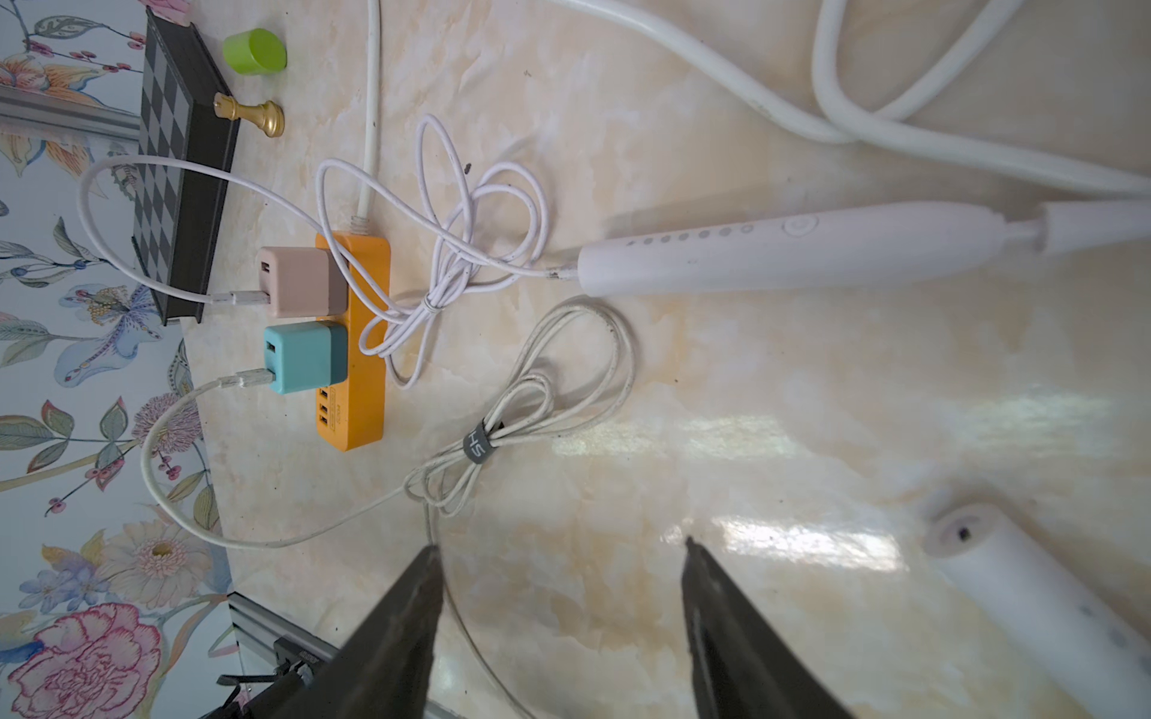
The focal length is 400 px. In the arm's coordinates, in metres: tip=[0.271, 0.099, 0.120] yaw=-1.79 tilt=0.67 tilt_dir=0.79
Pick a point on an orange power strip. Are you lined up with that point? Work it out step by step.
Orange power strip: pixel (349, 402)
Where the gripper would land, going straight down: (698, 438)
Error right in the picture ≈ -0.248 m
Error up in the picture ≈ -0.016 m (measured in the arm's xy plane; from this camera angle, the point appears above the landing spot)
Picture right, in the arm's axes = (cos(yaw), sin(yaw)) = (cos(-1.79), sin(-1.79)) = (-0.217, -0.976)
Picture up, in the arm's axes = (-sin(yaw), cos(yaw)) = (0.976, -0.217)
Move = error right × picture right + error up × picture up = -0.248 × (-0.217, -0.976) + (-0.016) × (0.976, -0.217) = (0.038, 0.246) m
Goal = tip + move = (0.271, 0.099) + (0.038, 0.246) = (0.309, 0.345) m
Distance to move = √(0.038² + 0.246²) = 0.249 m
Lined up (within 0.02 m)? 0.249 ≥ 0.02, so no
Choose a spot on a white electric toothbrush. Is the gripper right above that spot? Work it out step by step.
White electric toothbrush: pixel (897, 243)
Where the gripper would land, going straight down: (698, 438)
Error right in the picture ≈ 0.063 m
Error up in the picture ≈ 0.076 m
Picture right, in the arm's axes = (cos(yaw), sin(yaw)) = (cos(-1.79), sin(-1.79)) = (-0.217, -0.976)
Picture up, in the arm's axes = (-sin(yaw), cos(yaw)) = (0.976, -0.217)
Move = error right × picture right + error up × picture up = 0.063 × (-0.217, -0.976) + 0.076 × (0.976, -0.217) = (0.061, -0.078) m
Goal = tip + move = (0.271, 0.099) + (0.061, -0.078) = (0.332, 0.021) m
Distance to move = √(0.061² + (-0.078)²) = 0.099 m
Lined up (within 0.02 m)? 0.099 ≥ 0.02, so no
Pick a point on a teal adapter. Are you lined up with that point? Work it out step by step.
Teal adapter: pixel (306, 348)
Where the gripper would land, going straight down: (698, 438)
Error right in the picture ≈ -0.241 m
Error up in the picture ≈ 0.026 m
Picture right, in the arm's axes = (cos(yaw), sin(yaw)) = (cos(-1.79), sin(-1.79)) = (-0.217, -0.976)
Picture up, in the arm's axes = (-sin(yaw), cos(yaw)) = (0.976, -0.217)
Move = error right × picture right + error up × picture up = -0.241 × (-0.217, -0.976) + 0.026 × (0.976, -0.217) = (0.078, 0.230) m
Goal = tip + move = (0.271, 0.099) + (0.078, 0.230) = (0.349, 0.329) m
Distance to move = √(0.078² + 0.230²) = 0.243 m
Lined up (within 0.02 m)? 0.243 ≥ 0.02, so no
